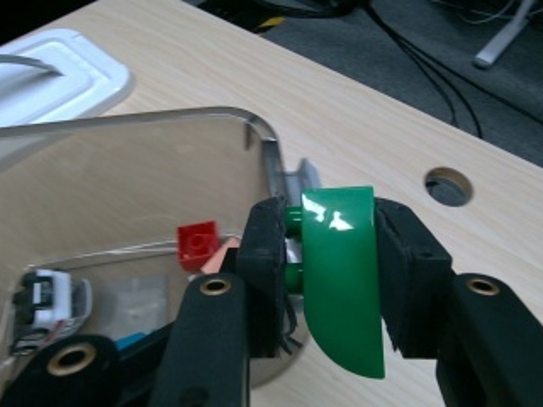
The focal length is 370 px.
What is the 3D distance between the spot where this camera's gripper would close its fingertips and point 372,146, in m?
0.301

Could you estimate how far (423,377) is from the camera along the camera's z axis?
0.263 meters

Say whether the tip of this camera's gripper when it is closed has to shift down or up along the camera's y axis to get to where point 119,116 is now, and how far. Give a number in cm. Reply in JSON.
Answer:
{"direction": "up", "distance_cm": 6.2}

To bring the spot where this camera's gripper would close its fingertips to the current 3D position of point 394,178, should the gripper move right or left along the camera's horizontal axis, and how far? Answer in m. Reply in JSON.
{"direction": "right", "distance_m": 0.108}

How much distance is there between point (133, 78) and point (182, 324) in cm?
45.0

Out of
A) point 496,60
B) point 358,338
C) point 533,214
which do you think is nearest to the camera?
point 358,338

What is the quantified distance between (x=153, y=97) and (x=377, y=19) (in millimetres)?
1570

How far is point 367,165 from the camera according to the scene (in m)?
0.376

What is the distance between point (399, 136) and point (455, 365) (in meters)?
0.364

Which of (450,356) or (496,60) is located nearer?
(450,356)

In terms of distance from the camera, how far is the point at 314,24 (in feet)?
5.393

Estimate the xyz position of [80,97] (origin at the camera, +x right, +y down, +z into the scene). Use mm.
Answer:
(-212, -118, 423)

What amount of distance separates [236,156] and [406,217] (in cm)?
17.8

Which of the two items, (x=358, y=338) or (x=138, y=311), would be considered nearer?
(x=358, y=338)

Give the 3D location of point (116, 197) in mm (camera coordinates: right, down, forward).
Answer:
(-116, -4, 285)

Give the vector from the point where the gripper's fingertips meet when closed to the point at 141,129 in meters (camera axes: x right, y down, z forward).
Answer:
(-0.098, -0.053, 0.127)

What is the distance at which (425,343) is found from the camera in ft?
0.251

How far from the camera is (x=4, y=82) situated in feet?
1.431

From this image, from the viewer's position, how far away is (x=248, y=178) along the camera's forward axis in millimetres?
262

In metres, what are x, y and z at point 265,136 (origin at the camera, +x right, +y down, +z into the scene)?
(-0.003, -0.040, 0.222)

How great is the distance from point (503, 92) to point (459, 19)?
518mm

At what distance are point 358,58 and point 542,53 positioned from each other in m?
0.835

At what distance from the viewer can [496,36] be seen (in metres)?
1.555

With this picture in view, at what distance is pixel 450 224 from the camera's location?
0.335 m

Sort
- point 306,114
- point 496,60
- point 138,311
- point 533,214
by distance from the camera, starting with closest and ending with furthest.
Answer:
point 138,311
point 533,214
point 306,114
point 496,60

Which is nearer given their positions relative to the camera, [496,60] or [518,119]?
[518,119]

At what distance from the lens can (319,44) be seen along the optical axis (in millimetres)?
1559
